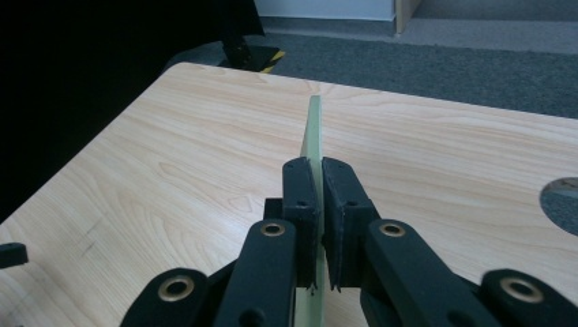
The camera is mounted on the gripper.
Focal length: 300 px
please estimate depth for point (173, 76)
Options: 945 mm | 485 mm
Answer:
485 mm
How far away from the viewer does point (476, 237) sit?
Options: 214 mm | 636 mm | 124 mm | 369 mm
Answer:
214 mm
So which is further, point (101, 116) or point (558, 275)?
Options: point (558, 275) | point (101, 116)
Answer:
point (101, 116)
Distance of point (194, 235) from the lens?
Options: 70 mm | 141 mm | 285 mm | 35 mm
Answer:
285 mm
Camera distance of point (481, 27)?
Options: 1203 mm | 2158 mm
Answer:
1203 mm
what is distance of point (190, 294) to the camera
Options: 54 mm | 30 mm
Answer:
54 mm
